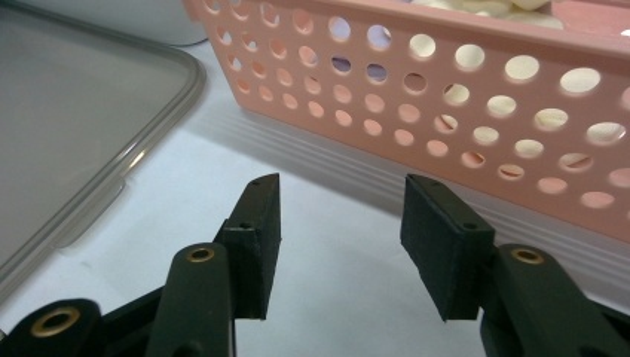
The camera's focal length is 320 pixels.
(1) Which lies at a shorter distance from the camera: the point at column 92, row 177 or the point at column 498, row 103?
Solution: The point at column 498, row 103.
(2) Need depth of the pink basket at column 477, row 89 from the camera. (in cm) No need to be exact. Write numbers in words.
Solution: Eleven centimetres.
(3) Tell me the depth offset from the point at column 528, row 52 to the point at column 127, row 287. (in cm) No need to be exact. Write numbers in words.
Solution: Five centimetres.
(4) What distance separates the point at column 315, row 87 from the camera? (in cm) No need to be exact. Write numbers in words.
Solution: Fifteen centimetres.
(5) Depth of the point at column 473, row 162 from the viewer? (in cm) No need to be exact. Write numbers in words.
Solution: Fourteen centimetres.
